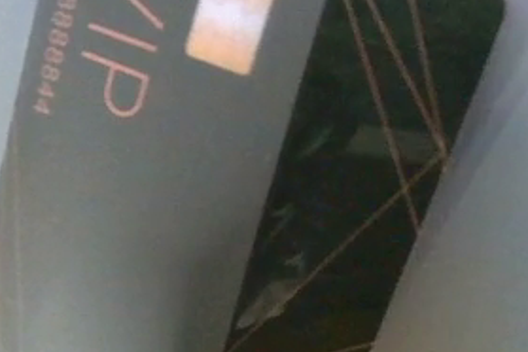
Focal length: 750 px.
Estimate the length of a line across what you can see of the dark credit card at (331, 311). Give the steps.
Real span: about 1.7 cm
Opposite edges: (243, 285), (379, 326)
Span in the image = sqrt((379 - 243)^2 + (326 - 285)^2) = 142 px
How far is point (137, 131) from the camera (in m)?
0.096
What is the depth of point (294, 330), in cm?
9.3
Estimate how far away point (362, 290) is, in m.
0.090
